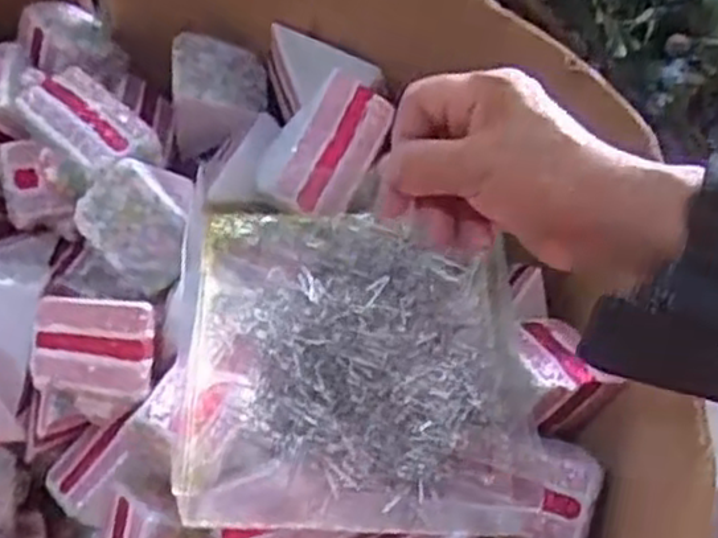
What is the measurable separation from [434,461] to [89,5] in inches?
17.46

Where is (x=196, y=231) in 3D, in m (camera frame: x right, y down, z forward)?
(-0.093, -0.019, 0.544)

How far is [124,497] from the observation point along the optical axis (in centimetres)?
48.8

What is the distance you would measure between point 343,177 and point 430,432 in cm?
17.0

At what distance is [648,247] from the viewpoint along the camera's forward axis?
37.4 cm

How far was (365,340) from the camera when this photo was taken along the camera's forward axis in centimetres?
48.8

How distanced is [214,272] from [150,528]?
0.146 metres

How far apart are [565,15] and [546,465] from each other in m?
1.100

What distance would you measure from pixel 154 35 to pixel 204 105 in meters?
0.116

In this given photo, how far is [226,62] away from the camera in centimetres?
65.4

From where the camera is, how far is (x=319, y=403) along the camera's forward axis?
47.0 cm

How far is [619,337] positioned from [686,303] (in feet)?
0.095

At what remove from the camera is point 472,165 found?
38.9 centimetres

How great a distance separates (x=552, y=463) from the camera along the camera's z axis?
18.97 inches

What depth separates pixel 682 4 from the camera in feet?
4.735

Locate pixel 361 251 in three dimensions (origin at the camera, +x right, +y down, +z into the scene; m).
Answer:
(0.001, -0.008, 0.530)

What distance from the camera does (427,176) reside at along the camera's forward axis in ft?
1.330

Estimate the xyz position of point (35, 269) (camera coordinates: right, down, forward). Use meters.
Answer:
(-0.194, 0.002, 0.566)
